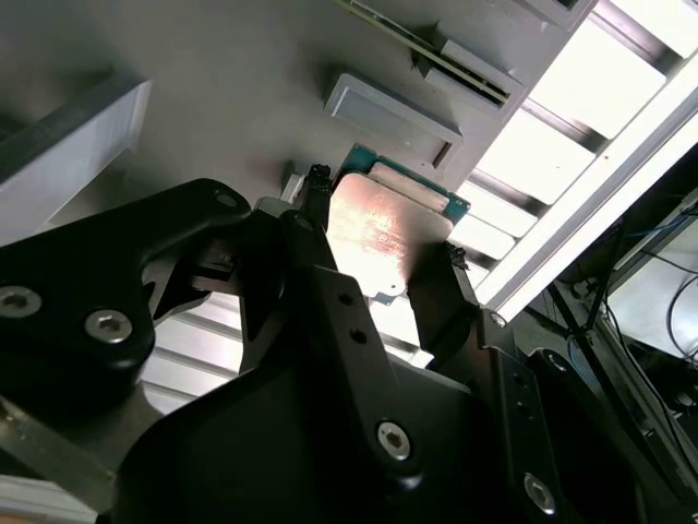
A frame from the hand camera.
1. How far is the spot at pixel <432, 35> from where the picture was taken?
In camera coordinates, the spot at pixel <432, 35> has a depth of 16.5 cm.
2. What's the z-distance of the spot at pixel <398, 236> from the camera?
The camera depth at the spot at pixel <398, 236> is 14.9 cm.
3. Seen from the camera, which is farther off, the spot at pixel <457, 460> or the spot at pixel <35, 64>?
Given the spot at pixel <457, 460> and the spot at pixel <35, 64>, the farther one from the lens is the spot at pixel <35, 64>.
4. distance from the spot at pixel <398, 236> to the spot at pixel <35, 64>?
The straight-line distance between the spot at pixel <398, 236> and the spot at pixel <35, 64> is 16.1 cm.
